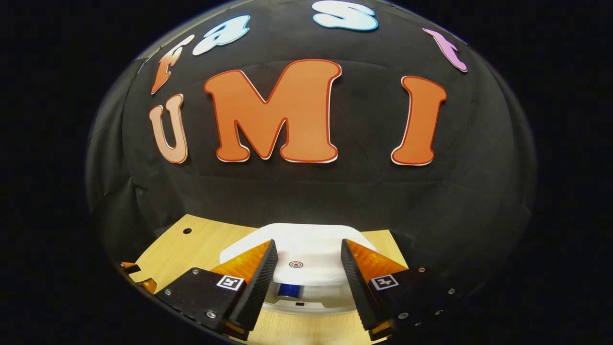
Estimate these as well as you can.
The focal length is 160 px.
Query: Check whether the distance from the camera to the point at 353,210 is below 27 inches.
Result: yes
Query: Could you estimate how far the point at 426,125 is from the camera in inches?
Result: 11.5
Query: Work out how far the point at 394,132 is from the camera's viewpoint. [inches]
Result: 12.7
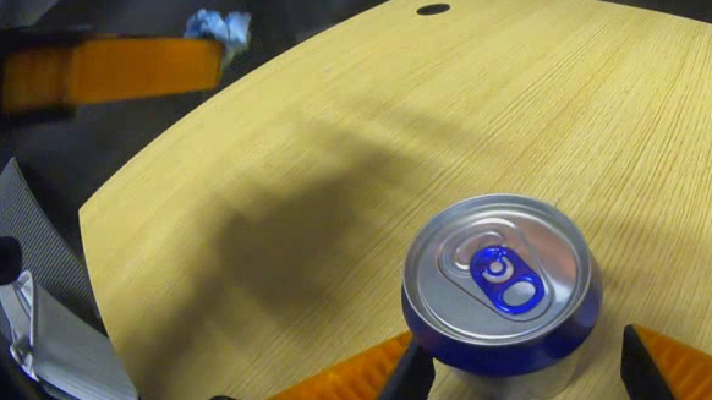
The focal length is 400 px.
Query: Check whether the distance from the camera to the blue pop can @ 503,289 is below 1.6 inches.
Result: no
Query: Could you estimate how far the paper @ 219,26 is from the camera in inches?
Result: 8.3
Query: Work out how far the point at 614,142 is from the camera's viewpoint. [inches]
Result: 9.3
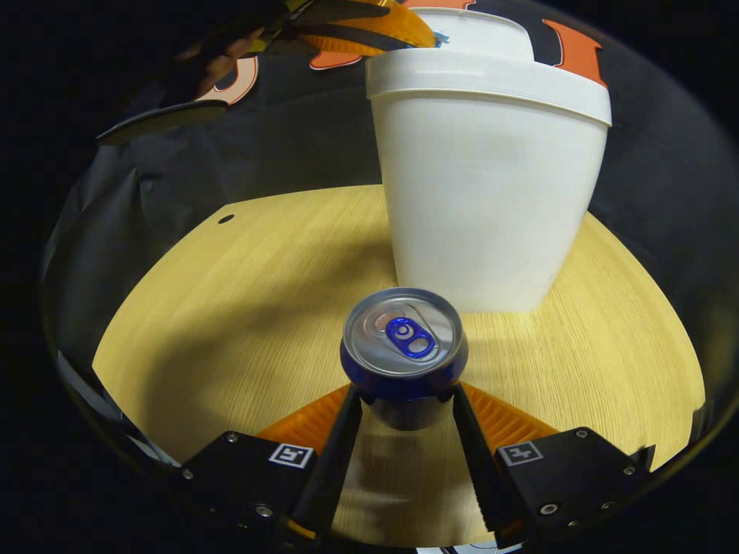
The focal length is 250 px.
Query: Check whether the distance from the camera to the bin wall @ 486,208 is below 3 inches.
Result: no
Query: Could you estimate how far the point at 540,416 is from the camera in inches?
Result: 5.3
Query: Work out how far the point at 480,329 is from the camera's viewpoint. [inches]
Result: 8.5
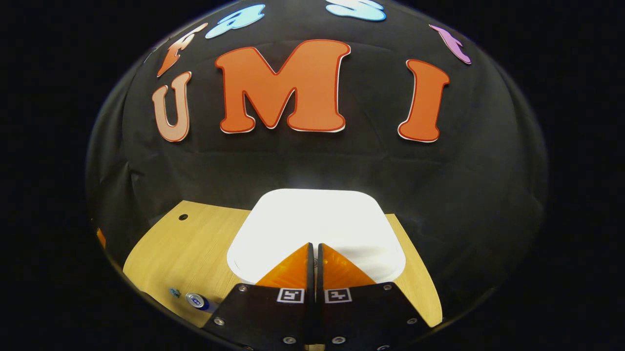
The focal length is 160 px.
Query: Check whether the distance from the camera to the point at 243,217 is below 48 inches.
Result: yes
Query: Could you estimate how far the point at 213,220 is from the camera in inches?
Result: 21.0
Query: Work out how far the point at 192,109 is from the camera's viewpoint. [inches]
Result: 13.1
